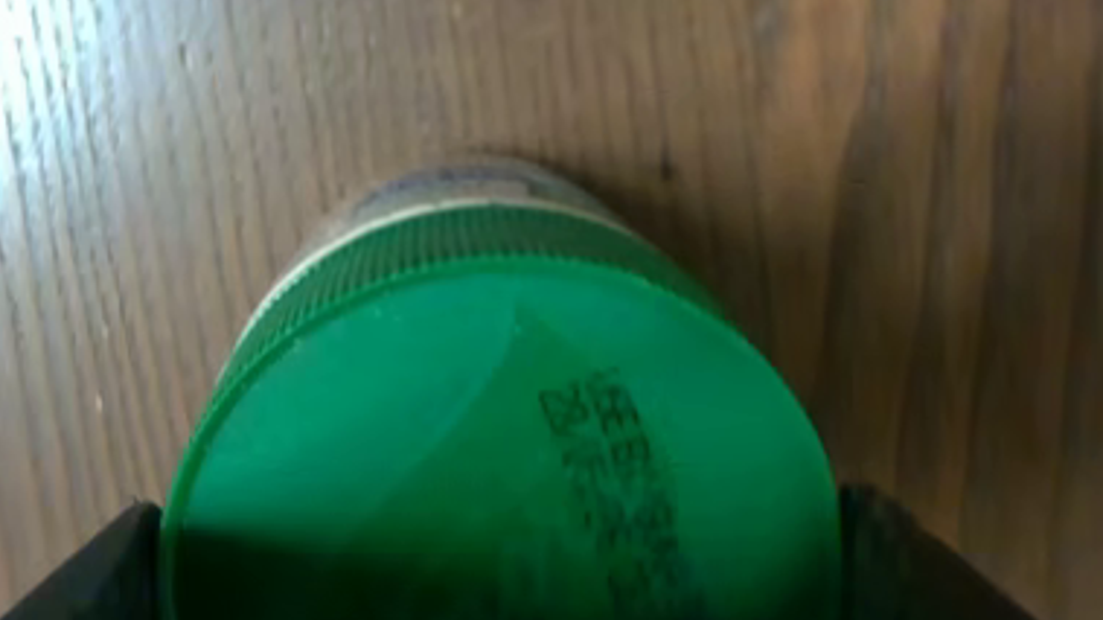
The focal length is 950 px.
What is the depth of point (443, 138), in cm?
16.5
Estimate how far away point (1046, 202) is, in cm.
17.2
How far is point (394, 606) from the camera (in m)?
0.08
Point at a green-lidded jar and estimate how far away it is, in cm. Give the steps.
Position in the image: (502, 531)
Edge pixels: (181, 463), (824, 458)
Size in pixels = sqrt((824 - 181)**2 + (463 - 458)**2) = 643 px
True size ~ 5.6 cm
Distance from the camera = focal length * true size / size in pixels = 950 * 5.6 / 643 = 8.3 cm
